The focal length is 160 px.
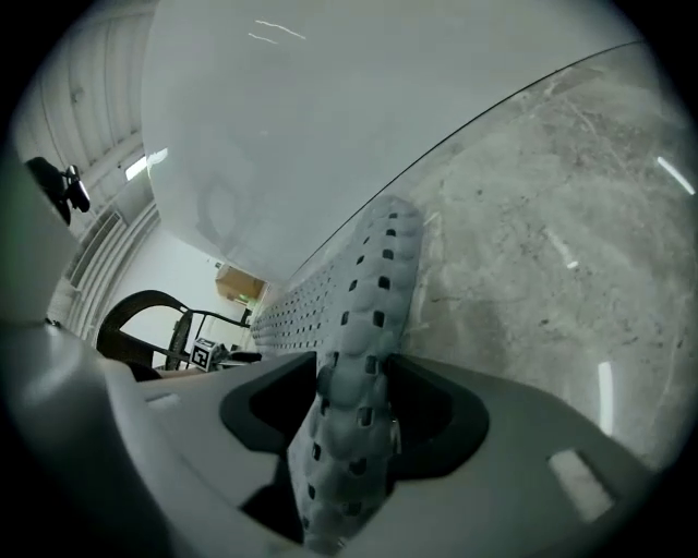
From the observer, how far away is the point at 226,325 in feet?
6.162

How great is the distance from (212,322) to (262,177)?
95.42 inches

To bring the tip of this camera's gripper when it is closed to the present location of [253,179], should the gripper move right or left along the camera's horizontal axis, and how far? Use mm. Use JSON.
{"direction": "left", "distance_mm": 192}

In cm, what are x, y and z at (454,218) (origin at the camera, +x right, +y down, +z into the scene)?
(8.9, -5.1, 12.7)

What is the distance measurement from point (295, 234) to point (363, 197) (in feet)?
0.687

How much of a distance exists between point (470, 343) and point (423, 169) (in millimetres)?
225

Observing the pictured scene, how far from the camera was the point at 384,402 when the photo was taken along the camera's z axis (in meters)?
0.082

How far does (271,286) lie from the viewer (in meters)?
1.116

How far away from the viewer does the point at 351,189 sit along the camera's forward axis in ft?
0.927

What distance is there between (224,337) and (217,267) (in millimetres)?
1093

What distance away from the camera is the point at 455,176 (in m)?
0.143

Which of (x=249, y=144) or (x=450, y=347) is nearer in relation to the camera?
(x=450, y=347)

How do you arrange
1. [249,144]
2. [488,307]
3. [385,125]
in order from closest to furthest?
[488,307] < [385,125] < [249,144]

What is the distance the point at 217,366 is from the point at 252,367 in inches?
19.18

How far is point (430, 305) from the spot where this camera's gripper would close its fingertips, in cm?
7.2

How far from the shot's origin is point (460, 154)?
0.145 metres

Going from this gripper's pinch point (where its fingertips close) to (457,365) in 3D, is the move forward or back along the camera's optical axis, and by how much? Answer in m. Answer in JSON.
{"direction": "back", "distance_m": 0.026}

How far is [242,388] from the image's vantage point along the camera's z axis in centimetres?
4.7

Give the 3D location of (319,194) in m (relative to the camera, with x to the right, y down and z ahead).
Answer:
(-0.065, -0.161, 0.301)

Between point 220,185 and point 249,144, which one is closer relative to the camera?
point 249,144

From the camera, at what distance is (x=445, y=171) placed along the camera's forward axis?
15.8 cm

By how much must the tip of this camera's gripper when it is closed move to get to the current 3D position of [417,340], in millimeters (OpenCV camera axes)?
(54, -6, 4)

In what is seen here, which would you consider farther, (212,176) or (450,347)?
(212,176)

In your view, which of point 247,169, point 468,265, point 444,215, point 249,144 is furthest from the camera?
point 247,169

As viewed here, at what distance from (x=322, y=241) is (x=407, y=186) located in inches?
10.35

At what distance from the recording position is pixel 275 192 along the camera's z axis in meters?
0.302

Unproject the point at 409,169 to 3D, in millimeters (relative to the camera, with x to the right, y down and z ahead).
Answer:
(91, -170, 227)
